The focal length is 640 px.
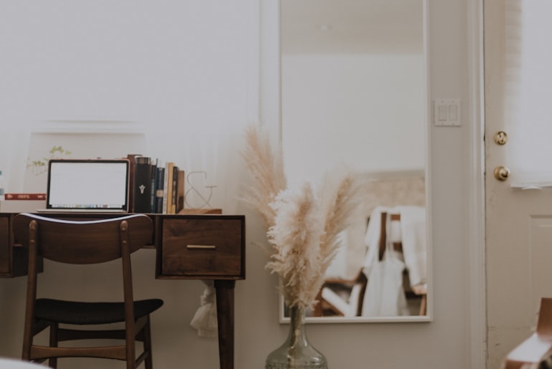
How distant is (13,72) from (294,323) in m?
1.53

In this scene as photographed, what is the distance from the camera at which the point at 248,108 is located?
2.67 m

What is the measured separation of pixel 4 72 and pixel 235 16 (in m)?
0.97

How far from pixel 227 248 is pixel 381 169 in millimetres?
800

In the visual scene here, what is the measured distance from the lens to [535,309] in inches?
103

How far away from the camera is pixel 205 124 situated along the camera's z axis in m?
2.67

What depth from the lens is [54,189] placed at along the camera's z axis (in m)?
2.51

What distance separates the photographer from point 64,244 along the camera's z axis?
6.72 ft

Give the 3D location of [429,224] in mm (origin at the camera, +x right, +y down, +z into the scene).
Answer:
(636, 166, 2650)

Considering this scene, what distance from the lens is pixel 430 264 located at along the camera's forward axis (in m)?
2.64

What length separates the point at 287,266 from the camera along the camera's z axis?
236cm

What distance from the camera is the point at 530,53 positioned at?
267cm

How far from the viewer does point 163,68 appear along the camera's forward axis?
268 centimetres

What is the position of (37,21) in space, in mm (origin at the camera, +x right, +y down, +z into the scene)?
(-977, -668, 2698)

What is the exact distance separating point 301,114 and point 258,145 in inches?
12.1

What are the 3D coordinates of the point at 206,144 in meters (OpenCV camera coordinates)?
(-0.29, -0.16, 2.66)

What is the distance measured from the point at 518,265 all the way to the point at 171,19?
1.75 metres

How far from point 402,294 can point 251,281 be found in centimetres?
63
